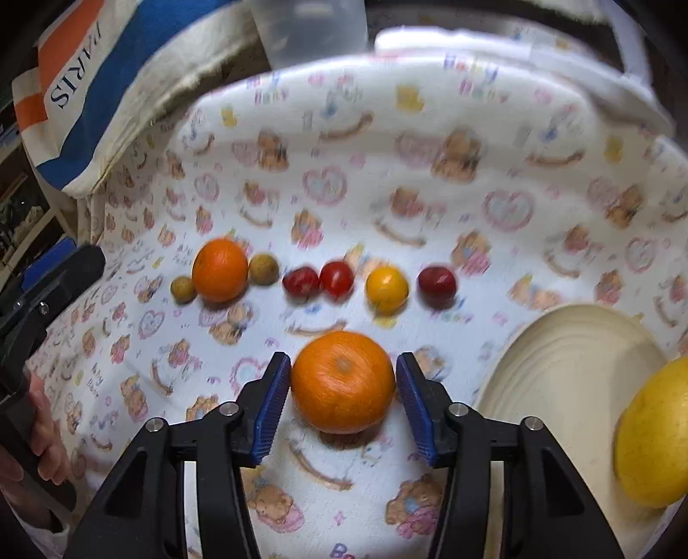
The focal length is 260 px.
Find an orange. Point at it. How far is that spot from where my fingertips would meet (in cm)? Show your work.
Where the fingertips would meet: pixel (346, 362), depth ≈ 12.9 cm
Orange: pixel (342, 375), depth ≈ 10.5 cm
Forward = object depth − fingertip depth = 10.5 − 12.9 = -2.4 cm
Right of the fingertips ≈ -0.2 cm
Down from the fingertips ≈ -0.1 cm
Distance = √(forward² + right² + down²) = √((-2.4)² + (-0.2)² + (-0.1)²) = 2.4 cm
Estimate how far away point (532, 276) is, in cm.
16.0
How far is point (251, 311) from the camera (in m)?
0.19
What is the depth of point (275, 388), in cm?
9.2
